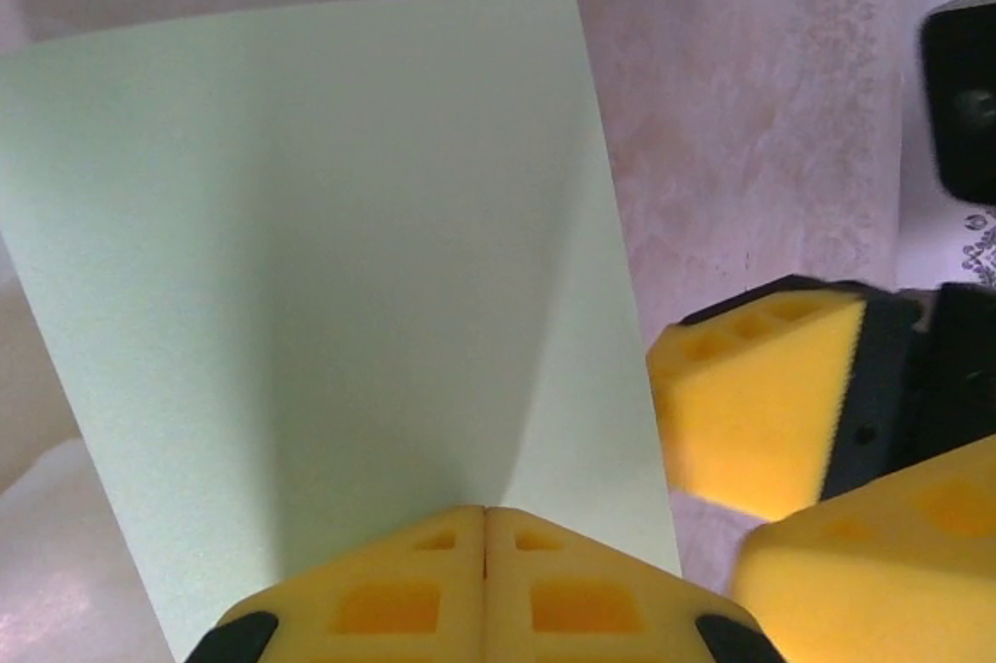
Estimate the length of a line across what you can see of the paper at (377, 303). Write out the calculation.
True span ≈ 8.4 cm
Endpoints: (55, 361), (623, 260)
Span in pixels = √((623 - 55)² + (361 - 260)²) = 577 px
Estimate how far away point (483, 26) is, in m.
0.096
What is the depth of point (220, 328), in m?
0.080
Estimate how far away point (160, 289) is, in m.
0.078
